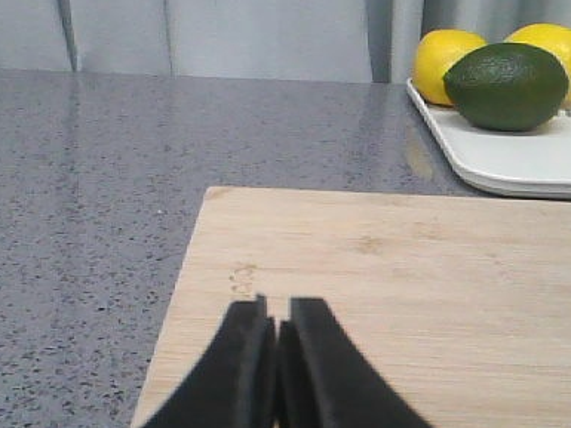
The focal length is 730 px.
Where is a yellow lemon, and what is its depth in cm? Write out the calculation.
Pixel: (442, 48)
Opposite edges: (422, 96), (460, 29)
Size in pixels = √((460 − 422)² + (96 − 29)²) = 77 px
Physical size ≈ 6.3 cm
Depth = focal length × physical size ÷ size in pixels = 730 × 6.3 ÷ 77 = 59.7 cm
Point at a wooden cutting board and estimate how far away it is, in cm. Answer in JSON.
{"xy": [567, 336], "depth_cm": 26.5}
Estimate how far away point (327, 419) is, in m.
0.081
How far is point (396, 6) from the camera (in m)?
0.673
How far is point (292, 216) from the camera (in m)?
0.354
